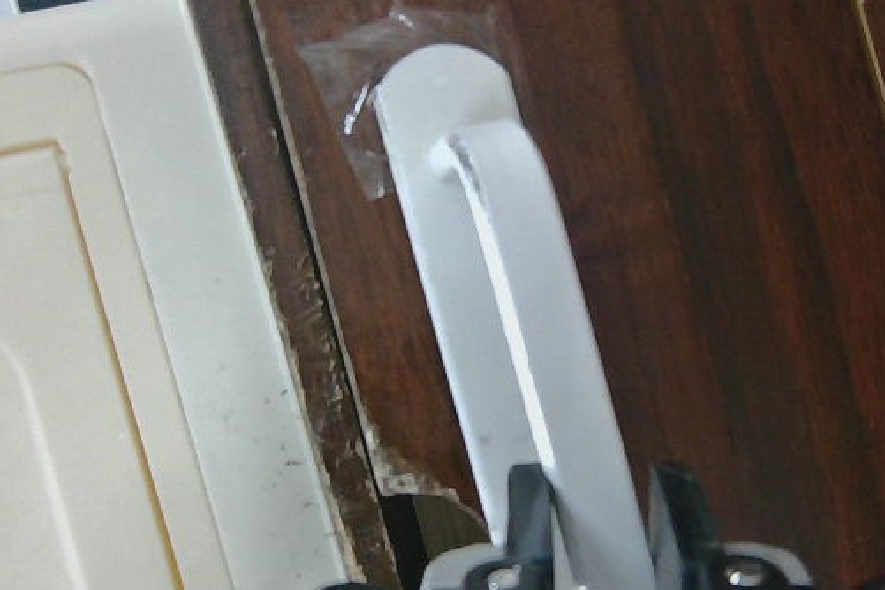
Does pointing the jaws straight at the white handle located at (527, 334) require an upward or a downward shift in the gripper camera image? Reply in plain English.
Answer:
Direction: up.
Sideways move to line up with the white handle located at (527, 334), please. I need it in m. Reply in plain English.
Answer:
That's 0.014 m to the left.
